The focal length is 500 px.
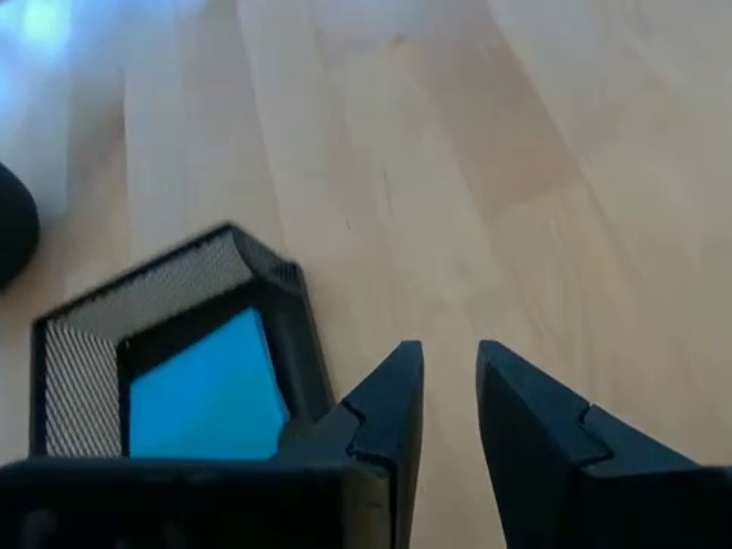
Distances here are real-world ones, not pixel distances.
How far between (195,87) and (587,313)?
274 millimetres

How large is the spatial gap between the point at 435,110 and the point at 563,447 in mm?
214

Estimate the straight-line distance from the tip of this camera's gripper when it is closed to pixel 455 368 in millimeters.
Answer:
91

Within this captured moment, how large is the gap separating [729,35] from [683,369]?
150 millimetres

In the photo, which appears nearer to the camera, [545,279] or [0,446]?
[545,279]

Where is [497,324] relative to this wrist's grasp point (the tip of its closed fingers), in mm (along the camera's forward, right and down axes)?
(87, 34, 0)

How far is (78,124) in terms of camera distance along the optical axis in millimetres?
357

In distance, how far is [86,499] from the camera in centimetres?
3.6

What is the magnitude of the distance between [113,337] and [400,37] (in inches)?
8.52

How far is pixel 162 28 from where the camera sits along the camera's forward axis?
36.2cm

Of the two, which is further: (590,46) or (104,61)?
(104,61)

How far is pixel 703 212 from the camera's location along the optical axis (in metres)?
0.180

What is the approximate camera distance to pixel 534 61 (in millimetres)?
234

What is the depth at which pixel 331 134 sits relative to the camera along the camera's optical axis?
26.6cm

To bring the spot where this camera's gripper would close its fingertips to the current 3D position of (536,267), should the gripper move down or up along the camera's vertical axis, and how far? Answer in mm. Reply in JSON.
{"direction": "up", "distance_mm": 23}

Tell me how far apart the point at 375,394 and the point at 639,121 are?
191mm

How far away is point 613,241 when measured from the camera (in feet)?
0.621

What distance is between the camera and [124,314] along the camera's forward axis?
23.4 centimetres

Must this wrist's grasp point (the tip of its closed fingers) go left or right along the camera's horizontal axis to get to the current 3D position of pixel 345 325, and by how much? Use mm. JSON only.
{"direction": "left", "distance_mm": 28}

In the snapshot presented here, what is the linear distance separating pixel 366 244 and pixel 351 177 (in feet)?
0.131

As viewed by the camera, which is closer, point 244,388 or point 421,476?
point 421,476

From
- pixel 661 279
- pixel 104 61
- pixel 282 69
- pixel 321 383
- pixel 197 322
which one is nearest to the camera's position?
pixel 661 279

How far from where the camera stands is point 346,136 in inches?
10.30

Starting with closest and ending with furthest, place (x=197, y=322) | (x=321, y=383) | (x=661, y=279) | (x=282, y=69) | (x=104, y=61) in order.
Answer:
(x=661, y=279) → (x=321, y=383) → (x=197, y=322) → (x=282, y=69) → (x=104, y=61)

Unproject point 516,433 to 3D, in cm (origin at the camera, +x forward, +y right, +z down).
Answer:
(7.5, 2.4, 2.5)

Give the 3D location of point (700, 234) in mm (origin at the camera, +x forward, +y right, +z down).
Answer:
(178, 128, -15)

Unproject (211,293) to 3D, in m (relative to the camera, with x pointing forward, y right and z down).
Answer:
(0.235, -0.071, 0.009)
